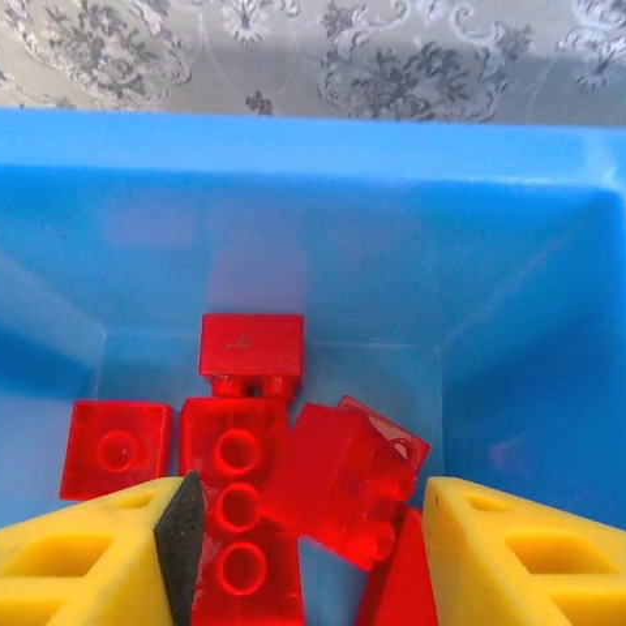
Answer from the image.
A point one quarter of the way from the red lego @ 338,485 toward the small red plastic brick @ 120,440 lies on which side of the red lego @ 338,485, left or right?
left
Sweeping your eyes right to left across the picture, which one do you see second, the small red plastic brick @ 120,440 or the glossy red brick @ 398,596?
the small red plastic brick
